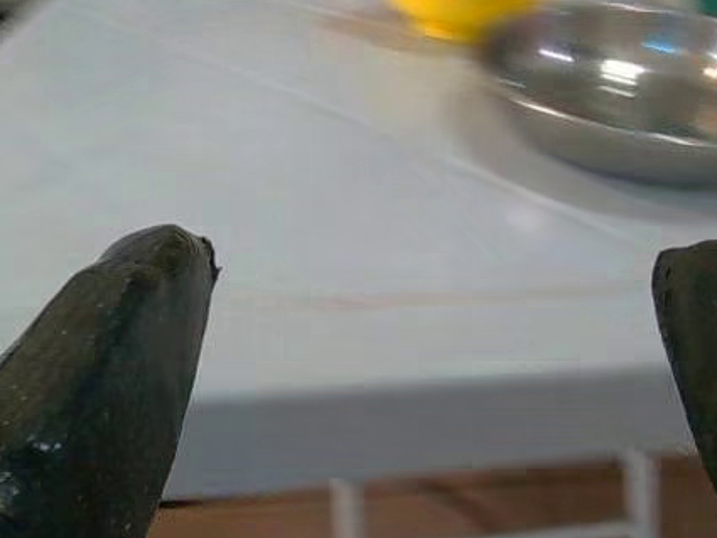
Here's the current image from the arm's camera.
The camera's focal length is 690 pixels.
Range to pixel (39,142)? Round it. 12 inches
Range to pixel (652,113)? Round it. 12 inches
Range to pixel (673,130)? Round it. 12 inches
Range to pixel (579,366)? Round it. 8 inches
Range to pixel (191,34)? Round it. 17 inches
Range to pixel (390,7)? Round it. 18 inches
